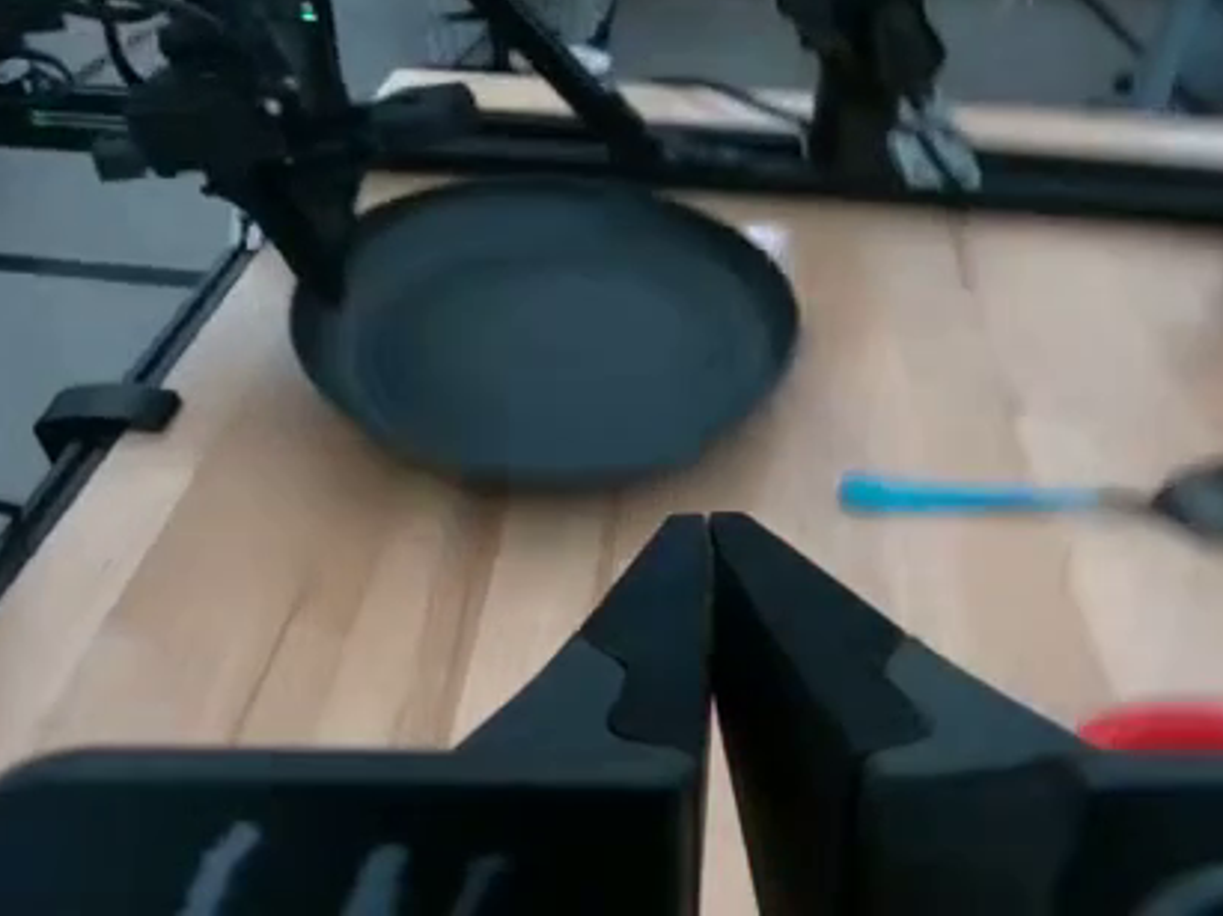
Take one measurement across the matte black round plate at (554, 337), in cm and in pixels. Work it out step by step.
Real span ~ 24.8 cm
Opposite edges: (293, 331), (795, 331)
Span in the image = 795 - 293 = 502 px
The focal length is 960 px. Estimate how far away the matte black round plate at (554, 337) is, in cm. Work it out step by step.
Distance = focal length * real span / span in the image = 960 * 24.8 / 502 = 47.4 cm
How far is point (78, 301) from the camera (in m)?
2.242
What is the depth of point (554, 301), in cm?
52.2
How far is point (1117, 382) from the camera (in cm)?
49.3
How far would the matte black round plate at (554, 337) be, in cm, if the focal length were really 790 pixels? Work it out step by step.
Distance = focal length * real span / span in the image = 790 * 24.8 / 502 = 39.0 cm
